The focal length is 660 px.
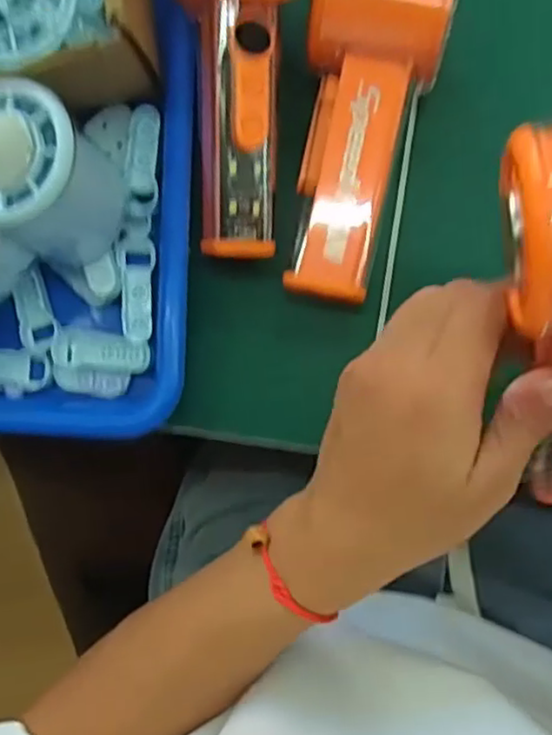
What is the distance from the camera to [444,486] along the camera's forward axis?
22.4 cm

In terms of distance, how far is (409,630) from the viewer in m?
0.34

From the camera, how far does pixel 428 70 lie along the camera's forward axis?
0.31 metres

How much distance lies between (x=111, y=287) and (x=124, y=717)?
7.83 inches

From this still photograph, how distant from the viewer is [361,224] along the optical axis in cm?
31.4

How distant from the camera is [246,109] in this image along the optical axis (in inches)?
11.58

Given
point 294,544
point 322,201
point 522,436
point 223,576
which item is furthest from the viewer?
point 322,201

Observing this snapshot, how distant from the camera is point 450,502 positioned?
22.7cm

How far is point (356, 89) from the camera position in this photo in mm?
308

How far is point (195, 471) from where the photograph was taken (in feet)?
1.69

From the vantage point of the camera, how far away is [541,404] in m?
0.21

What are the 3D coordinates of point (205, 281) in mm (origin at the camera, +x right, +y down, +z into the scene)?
(-34, -40, 334)

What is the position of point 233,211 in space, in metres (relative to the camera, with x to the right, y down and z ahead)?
(-0.019, -0.067, 0.309)

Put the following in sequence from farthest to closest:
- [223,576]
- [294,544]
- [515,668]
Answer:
[515,668] → [223,576] → [294,544]

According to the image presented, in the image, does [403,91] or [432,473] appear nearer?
[432,473]

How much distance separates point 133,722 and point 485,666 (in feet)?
0.64

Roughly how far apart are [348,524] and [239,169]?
164 mm

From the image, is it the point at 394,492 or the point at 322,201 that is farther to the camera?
the point at 322,201

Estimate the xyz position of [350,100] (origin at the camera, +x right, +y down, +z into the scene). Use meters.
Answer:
(0.033, -0.113, 0.309)

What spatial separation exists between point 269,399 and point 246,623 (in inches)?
4.69

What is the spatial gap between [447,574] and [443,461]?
179mm

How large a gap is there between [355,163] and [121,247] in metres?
0.12

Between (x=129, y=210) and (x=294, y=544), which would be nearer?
(x=294, y=544)
